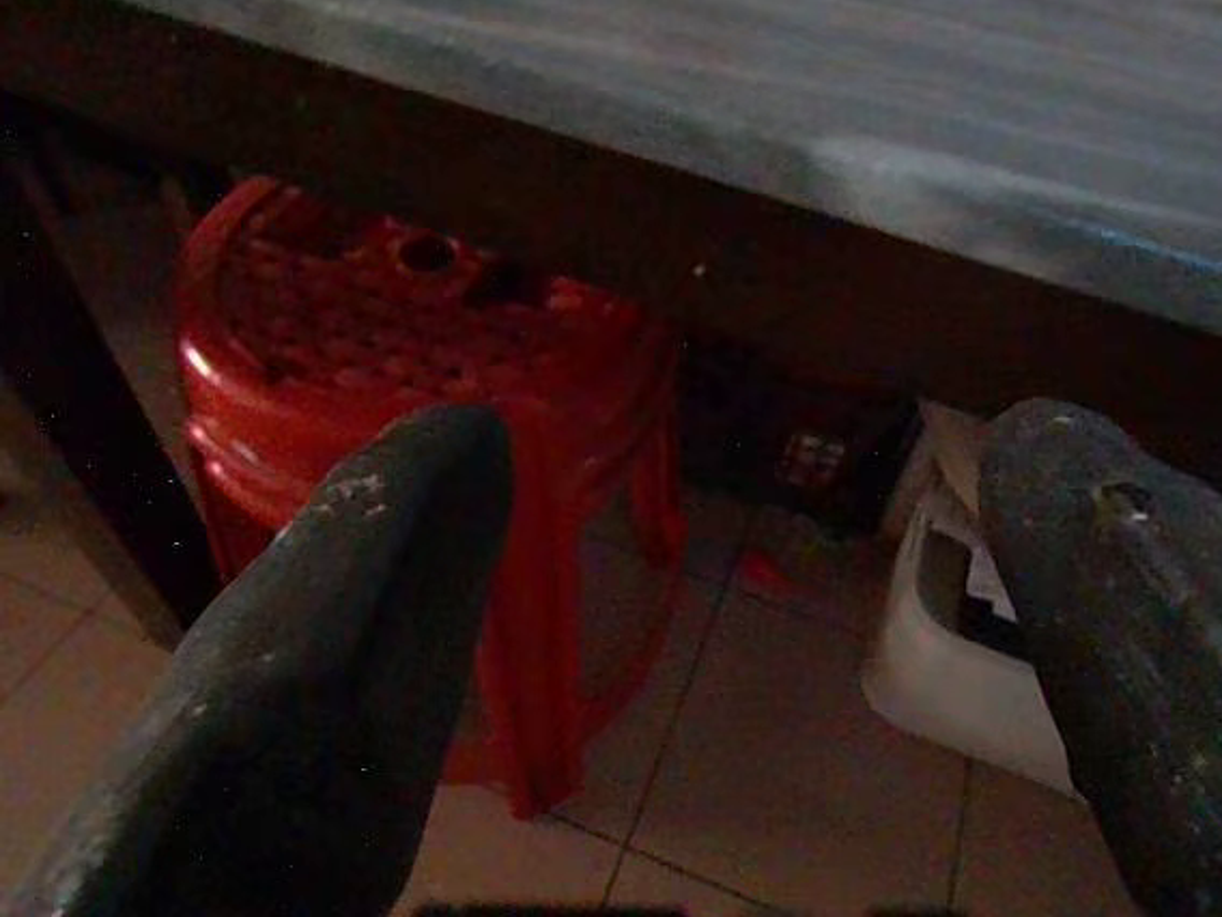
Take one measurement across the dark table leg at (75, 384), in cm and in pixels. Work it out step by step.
Real size: about 5.7 cm
Opposite edges: (28, 407), (117, 364)
Apparent size = sqrt((117 - 28)^2 + (407 - 364)^2) = 99 px
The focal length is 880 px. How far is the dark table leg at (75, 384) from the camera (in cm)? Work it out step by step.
Depth = focal length * real size / apparent size = 880 * 5.7 / 99 = 50.7 cm
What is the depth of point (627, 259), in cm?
24.1
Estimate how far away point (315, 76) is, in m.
0.228
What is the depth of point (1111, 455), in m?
0.082
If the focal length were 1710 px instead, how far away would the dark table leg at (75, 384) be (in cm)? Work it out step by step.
Depth = focal length * real size / apparent size = 1710 * 5.7 / 99 = 98.5 cm
